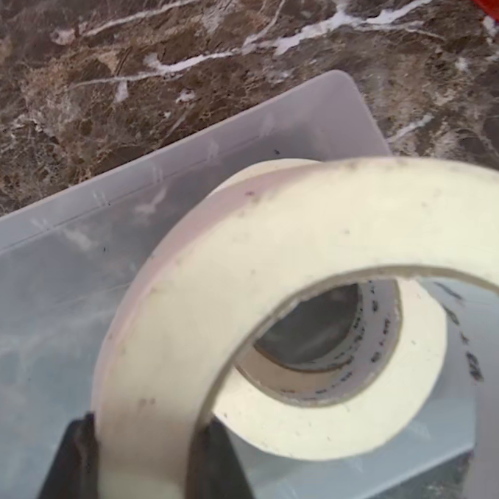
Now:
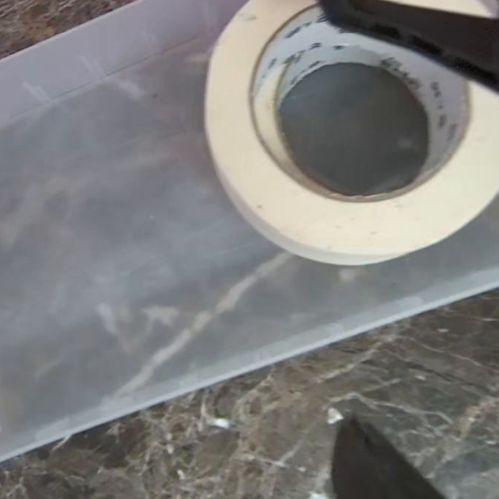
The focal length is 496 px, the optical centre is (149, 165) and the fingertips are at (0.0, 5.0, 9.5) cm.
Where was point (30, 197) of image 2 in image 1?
out of view
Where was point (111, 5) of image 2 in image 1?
[56, 149]
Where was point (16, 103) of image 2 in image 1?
out of view
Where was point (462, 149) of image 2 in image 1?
[398, 351]
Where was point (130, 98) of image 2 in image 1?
[79, 249]
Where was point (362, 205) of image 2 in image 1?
[317, 410]
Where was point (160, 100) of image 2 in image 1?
[110, 253]
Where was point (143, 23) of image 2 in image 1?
[95, 190]
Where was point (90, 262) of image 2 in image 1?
[45, 429]
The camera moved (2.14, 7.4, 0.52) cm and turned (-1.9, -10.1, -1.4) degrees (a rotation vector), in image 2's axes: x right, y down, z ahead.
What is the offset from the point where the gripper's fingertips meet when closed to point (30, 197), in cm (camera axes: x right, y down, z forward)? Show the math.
Same point in image 1: out of view, so can't triangulate
Depth ≈ 29.1 cm
Right of the camera = (x - centre x) × depth / focal length = (30 - 149) × 29.1 / 496 = -7.0 cm
Down from the camera = (y - centre y) × depth / focal length = (197 - 165) × 29.1 / 496 = 1.9 cm
From the fingertips = (right, down, depth) - fingertips = (-7.0, 1.9, 29.1) - (0.0, 5.0, 9.5) = (-7.0, -3.1, 19.6) cm
If I closed now, would that point be between the fingertips? no
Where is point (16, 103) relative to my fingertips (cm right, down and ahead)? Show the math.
Same point in image 1: out of view, so can't triangulate
Depth ≈ 29.3 cm
Right of the camera ≈ -7.8 cm
Down from the camera ≈ -3.4 cm
From the fingertips = (right, down, depth) - fingertips = (-7.8, -3.4, 29.3) - (0.0, 5.0, 9.5) = (-7.8, -8.4, 19.8) cm
If I closed now, would that point be between the fingertips? no
